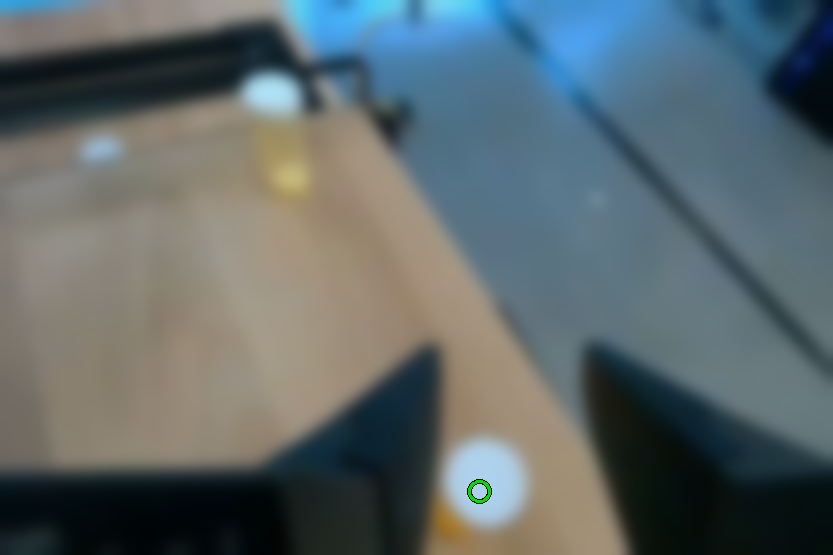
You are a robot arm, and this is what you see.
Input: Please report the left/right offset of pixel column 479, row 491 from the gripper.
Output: 0.3 inches to the left
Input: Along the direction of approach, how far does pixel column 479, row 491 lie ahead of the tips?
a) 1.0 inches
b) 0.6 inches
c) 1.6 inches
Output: a) 1.0 inches
